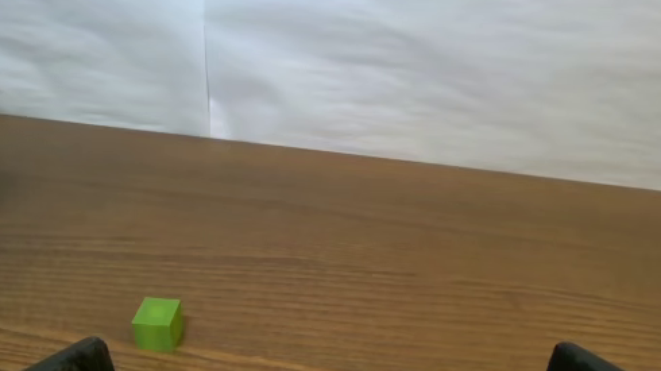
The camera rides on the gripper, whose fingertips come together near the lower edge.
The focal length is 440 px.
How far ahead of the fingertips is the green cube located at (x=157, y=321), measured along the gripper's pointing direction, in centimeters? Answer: 16.4 centimeters from the fingertips.
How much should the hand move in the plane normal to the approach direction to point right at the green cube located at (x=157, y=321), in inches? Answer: Move 4.8 inches left and 5.0 inches down.
